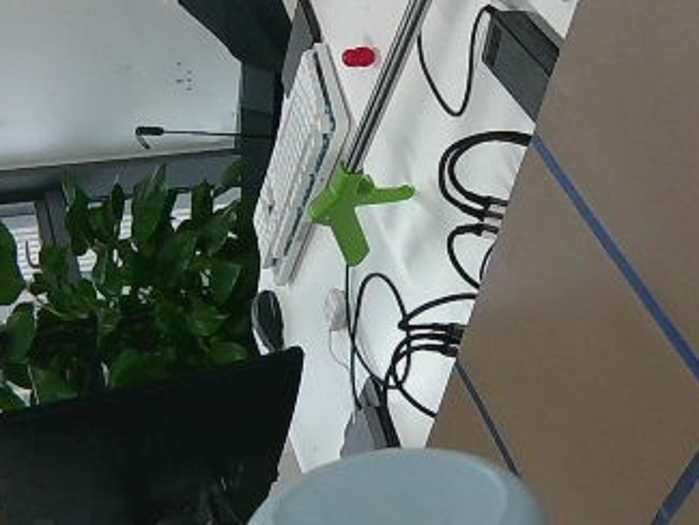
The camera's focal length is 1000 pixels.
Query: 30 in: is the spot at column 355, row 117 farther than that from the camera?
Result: yep
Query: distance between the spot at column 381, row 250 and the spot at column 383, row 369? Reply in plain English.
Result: Straight-line distance, the spot at column 381, row 250 to the spot at column 383, row 369: 5.9 in.
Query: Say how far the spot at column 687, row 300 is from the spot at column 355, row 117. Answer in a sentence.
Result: The segment joining the spot at column 687, row 300 and the spot at column 355, row 117 has a length of 27.2 in.
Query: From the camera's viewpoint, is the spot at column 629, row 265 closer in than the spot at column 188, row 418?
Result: yep
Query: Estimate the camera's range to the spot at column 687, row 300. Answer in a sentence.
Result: Along the camera's viewing axis, the spot at column 687, row 300 is 21.3 in out.
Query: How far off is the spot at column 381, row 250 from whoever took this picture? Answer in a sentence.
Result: The z-distance from the camera to the spot at column 381, row 250 is 46.0 in.
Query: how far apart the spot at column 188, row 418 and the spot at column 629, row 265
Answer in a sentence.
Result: As the crow flies, the spot at column 188, row 418 to the spot at column 629, row 265 is 23.4 in.
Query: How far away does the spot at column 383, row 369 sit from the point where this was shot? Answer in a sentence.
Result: The depth of the spot at column 383, row 369 is 47.8 in.
